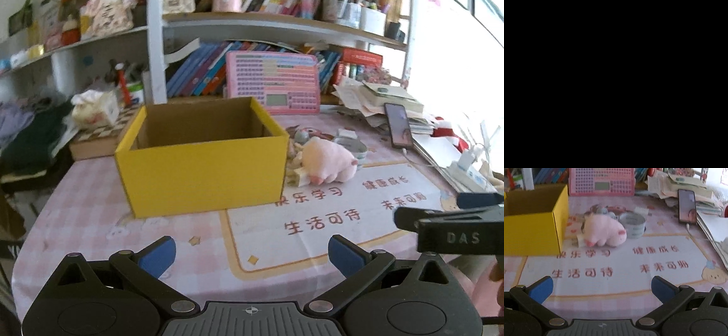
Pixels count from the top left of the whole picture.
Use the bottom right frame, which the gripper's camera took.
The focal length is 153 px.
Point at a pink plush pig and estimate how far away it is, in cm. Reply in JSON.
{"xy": [603, 232], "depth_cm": 36.9}
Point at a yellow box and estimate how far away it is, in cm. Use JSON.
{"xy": [522, 229], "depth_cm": 31.8}
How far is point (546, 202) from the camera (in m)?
0.498
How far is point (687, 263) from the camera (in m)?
0.355
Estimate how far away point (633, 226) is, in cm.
41.7
